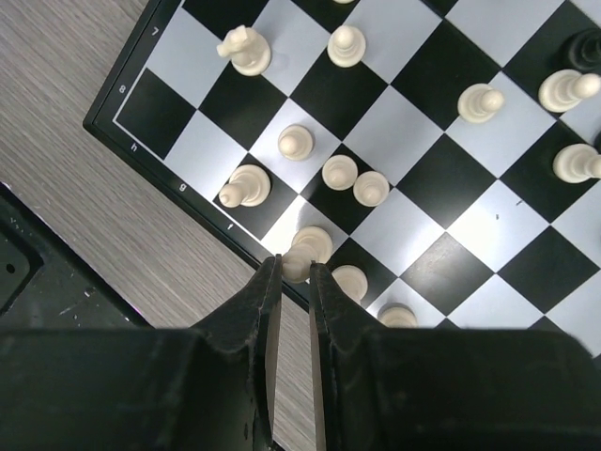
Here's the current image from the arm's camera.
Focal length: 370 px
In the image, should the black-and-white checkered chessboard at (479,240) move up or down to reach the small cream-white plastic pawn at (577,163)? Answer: Up.
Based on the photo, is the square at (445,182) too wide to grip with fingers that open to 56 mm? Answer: No.
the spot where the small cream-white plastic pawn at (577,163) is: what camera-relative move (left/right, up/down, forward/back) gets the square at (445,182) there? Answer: Right: 45 mm, up: 5 mm, back: 19 mm.
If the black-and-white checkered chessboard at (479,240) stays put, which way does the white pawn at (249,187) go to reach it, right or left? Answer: Right.
